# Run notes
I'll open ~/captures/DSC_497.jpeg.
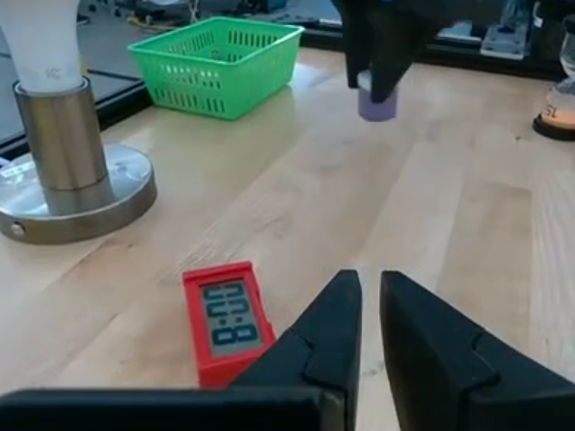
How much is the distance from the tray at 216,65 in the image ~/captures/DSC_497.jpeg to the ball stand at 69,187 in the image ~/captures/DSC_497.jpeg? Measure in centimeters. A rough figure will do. About 16 cm.
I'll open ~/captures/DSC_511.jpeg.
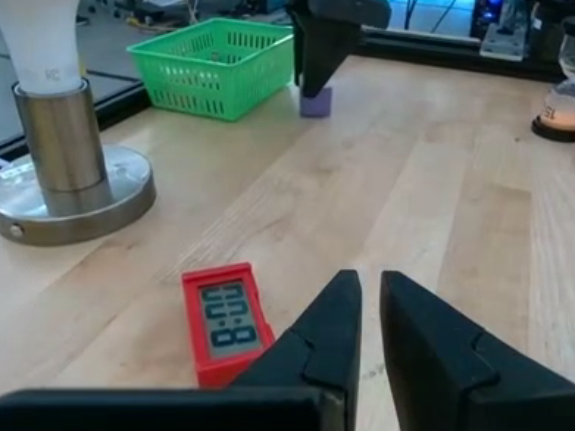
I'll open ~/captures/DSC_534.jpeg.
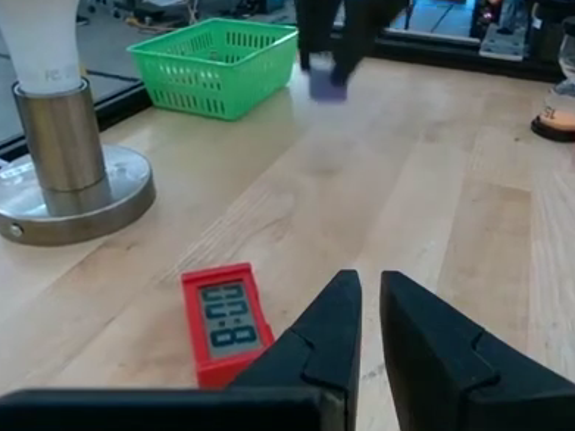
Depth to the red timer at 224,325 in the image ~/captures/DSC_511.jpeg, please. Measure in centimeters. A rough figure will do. About 21 cm.
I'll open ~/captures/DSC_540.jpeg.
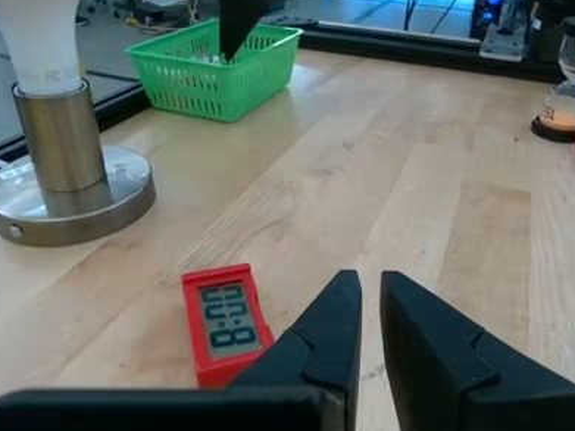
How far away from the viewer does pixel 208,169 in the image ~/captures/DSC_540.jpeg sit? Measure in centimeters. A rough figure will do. About 36 cm.
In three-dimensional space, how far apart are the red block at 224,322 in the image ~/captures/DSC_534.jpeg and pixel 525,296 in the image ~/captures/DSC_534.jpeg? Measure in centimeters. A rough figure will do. About 16 cm.
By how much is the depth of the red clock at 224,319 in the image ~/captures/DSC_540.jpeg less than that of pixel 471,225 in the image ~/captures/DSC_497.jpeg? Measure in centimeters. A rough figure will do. 8 cm.
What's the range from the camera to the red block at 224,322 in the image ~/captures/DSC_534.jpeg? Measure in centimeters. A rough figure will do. About 22 cm.
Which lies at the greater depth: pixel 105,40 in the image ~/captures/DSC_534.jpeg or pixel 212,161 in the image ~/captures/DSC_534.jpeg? Pixel 105,40 in the image ~/captures/DSC_534.jpeg.
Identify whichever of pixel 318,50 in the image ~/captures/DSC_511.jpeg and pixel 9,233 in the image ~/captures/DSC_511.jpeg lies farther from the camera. Pixel 318,50 in the image ~/captures/DSC_511.jpeg.
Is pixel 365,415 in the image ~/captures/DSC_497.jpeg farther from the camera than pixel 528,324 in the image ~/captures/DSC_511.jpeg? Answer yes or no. No.
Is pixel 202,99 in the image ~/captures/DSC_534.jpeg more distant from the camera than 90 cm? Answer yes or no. No.
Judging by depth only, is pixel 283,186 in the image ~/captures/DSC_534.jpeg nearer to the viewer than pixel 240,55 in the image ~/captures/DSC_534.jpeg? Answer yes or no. Yes.
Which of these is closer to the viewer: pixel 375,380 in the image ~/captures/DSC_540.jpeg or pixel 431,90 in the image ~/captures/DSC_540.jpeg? Pixel 375,380 in the image ~/captures/DSC_540.jpeg.
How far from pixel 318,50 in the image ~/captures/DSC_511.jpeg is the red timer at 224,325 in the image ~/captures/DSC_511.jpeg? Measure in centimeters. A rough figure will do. About 26 cm.
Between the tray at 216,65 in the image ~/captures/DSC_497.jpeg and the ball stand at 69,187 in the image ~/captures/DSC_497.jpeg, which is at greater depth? The tray.
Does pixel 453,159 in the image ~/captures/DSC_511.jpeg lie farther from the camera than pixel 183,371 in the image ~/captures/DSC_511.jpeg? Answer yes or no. Yes.
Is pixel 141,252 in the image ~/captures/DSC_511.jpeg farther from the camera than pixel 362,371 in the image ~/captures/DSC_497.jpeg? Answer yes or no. Yes.
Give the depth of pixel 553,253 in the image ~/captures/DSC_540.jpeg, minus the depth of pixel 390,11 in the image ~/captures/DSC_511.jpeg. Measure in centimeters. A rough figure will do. -6 cm.
